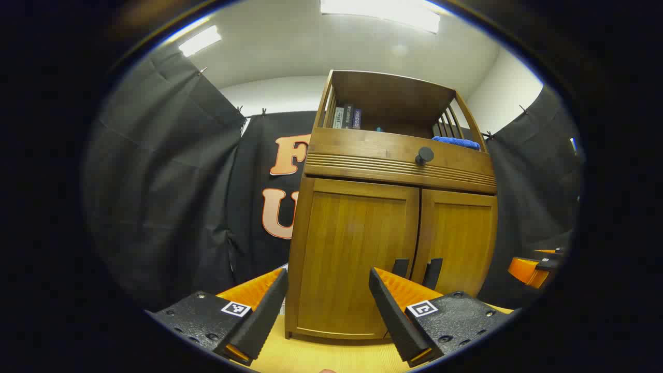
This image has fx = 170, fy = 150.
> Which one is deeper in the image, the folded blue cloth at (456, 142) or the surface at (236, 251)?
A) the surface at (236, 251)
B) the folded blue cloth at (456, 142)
A
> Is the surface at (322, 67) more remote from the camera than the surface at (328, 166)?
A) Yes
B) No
A
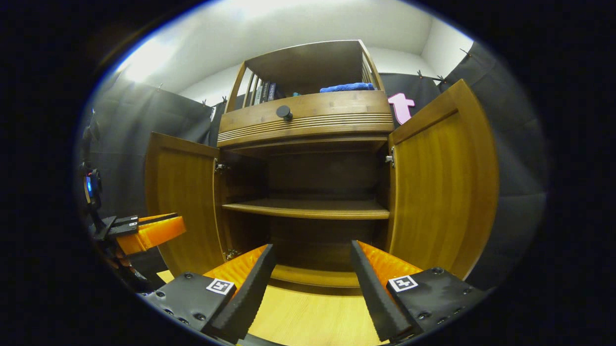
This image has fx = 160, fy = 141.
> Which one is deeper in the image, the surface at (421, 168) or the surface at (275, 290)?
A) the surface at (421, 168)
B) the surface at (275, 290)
B
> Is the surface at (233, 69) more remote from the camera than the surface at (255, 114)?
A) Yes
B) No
A
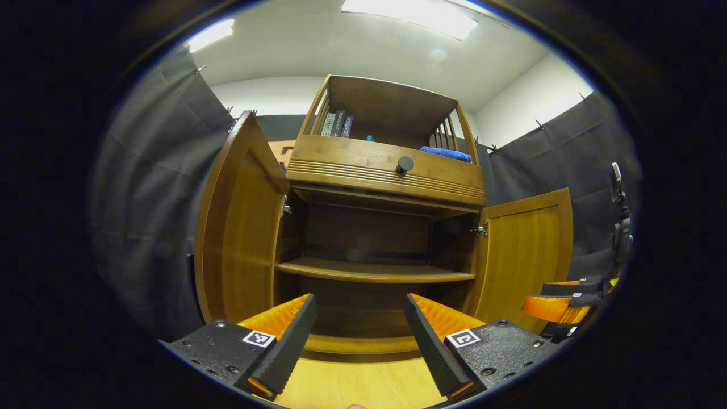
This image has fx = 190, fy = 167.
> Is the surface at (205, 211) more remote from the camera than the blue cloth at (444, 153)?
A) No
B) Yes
A
